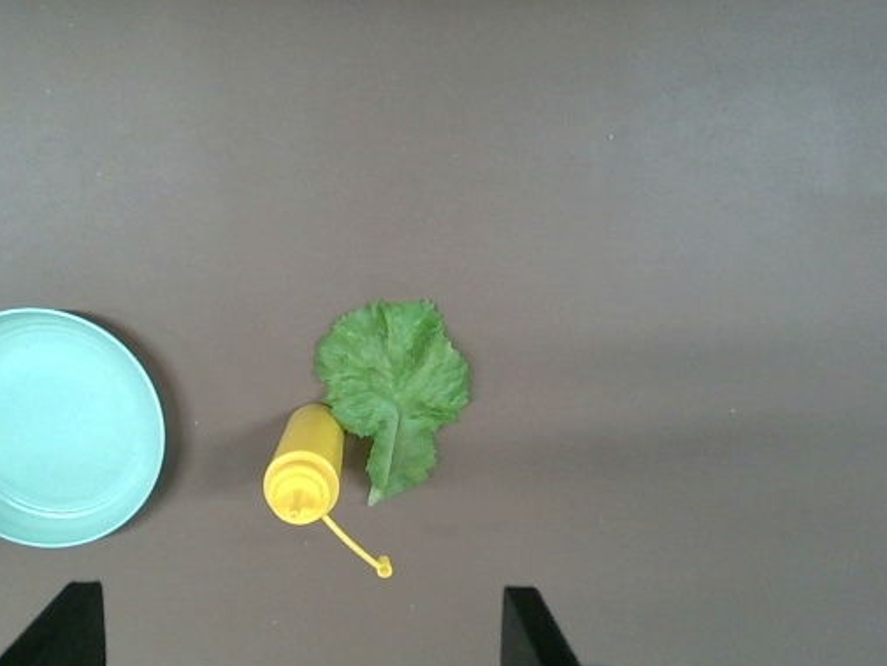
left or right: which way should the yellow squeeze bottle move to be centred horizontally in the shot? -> right
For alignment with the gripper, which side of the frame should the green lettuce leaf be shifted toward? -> left
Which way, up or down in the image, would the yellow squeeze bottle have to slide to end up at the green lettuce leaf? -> up
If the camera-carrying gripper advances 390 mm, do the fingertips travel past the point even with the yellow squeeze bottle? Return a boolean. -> True
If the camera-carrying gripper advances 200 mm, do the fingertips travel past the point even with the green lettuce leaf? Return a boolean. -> False
